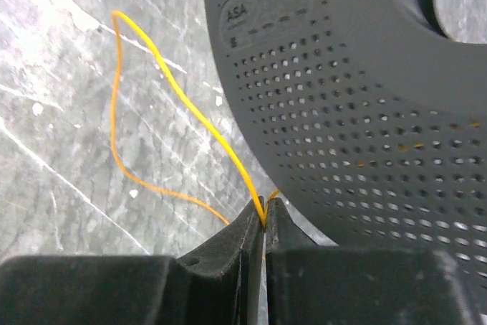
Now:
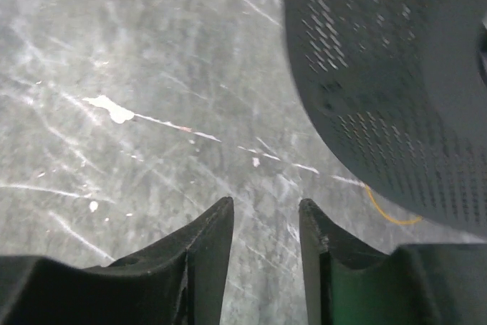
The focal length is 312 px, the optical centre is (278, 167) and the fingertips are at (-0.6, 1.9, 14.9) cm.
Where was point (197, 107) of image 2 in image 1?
[168, 34]
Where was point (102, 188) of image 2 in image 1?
[50, 92]
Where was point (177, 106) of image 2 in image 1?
[147, 28]
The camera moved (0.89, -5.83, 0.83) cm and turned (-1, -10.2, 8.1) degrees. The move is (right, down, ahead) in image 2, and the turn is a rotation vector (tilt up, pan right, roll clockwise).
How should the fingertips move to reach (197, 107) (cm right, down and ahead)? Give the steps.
Match in image 1: (168, 34)
Lens distortion: small
With the camera's turn undone = (168, 34) rotated by (1, 10.2, -8.1) degrees = (210, 47)
Disparity in y = 47 - 107 = -60 px
Pixels from centre = 47 - 167 = -120 px
Depth = (focal length · move down - pixels from centre · move ahead) / disparity = (312 · (-5.83) - (-120) · 0.83) / (-60) = (-1818.96 - (-99.6)) / (-60) = -1719.36 / (-60) = 28.7 cm
Right of the camera = (x - centre x) · depth / focal length = (197 - 278) · 28.7 / 312 = -7.5 cm
Down from the camera = (y - centre y) · depth / focal length = (107 - 167) · 28.7 / 312 = -5.5 cm
From the fingertips = (right, down, depth) - fingertips = (-7.5, -5.5, 28.7) - (-0.6, 1.9, 14.9) = (-6.9, -7.4, 13.8) cm
Is that point where the fingertips would close? no
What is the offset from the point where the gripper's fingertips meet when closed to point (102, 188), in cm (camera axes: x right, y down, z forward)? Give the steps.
Match in image 1: (50, 92)
Lens distortion: small
With the camera's turn undone = (50, 92) rotated by (1, 10.2, -8.1) degrees = (118, 120)
Disparity in y = 120 - 188 = -68 px
Pixels from centre = 120 - 167 = -47 px
Depth = (focal length · move down - pixels from centre · move ahead) / disparity = (312 · (-5.83) - (-47) · 0.83) / (-68) = (-1818.96 - (-39.01)) / (-68) = -1779.95 / (-68) = 26.2 cm
Right of the camera ≈ -15.0 cm
Down from the camera ≈ 1.8 cm
From the fingertips = (right, down, depth) - fingertips = (-15.0, 1.8, 26.2) - (-0.6, 1.9, 14.9) = (-14.4, -0.1, 11.3) cm
Is that point where the fingertips would close? no
